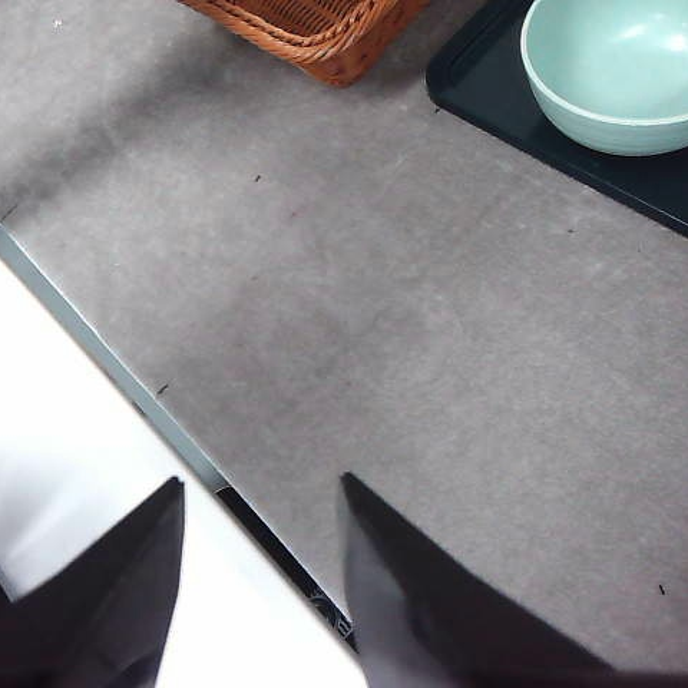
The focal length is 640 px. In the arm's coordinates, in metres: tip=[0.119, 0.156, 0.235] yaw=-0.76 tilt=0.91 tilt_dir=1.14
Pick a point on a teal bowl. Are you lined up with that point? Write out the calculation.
Teal bowl: pixel (614, 68)
Going straight down, the gripper lands at: (434, 605)
Error right in the image ≈ 0.134 m
Error up in the image ≈ 0.279 m
Image right, in the arm's axes = (cos(yaw), sin(yaw)) = (cos(-0.76), sin(-0.76)) = (0.725, -0.689)
Image up, in the arm's axes = (-sin(yaw), cos(yaw)) = (0.689, 0.725)
Move = error right * image right + error up * image up = 0.134 * (0.725, -0.689) + 0.279 * (0.689, 0.725) = (0.289, 0.110) m
Target = tip + move = (0.119, 0.156) + (0.289, 0.110) = (0.408, 0.266) m
Length of the move = sqrt(0.289^2 + 0.110^2) = 0.309 m
Lined up (within 0.02 m)? 0.309 >= 0.02, so no
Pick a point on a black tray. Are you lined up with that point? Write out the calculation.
Black tray: pixel (478, 78)
Going straight down, the gripper lands at: (434, 605)
Error right in the image ≈ 0.063 m
Error up in the image ≈ 0.303 m
Image right, in the arm's axes = (cos(yaw), sin(yaw)) = (cos(-0.76), sin(-0.76)) = (0.725, -0.689)
Image up, in the arm's axes = (-sin(yaw), cos(yaw)) = (0.689, 0.725)
Move = error right * image right + error up * image up = 0.063 * (0.725, -0.689) + 0.303 * (0.689, 0.725) = (0.254, 0.176) m
Target = tip + move = (0.119, 0.156) + (0.254, 0.176) = (0.373, 0.332) m
Length of the move = sqrt(0.254^2 + 0.176^2) = 0.309 m
Lined up (within 0.02 m)? 0.309 >= 0.02, so no
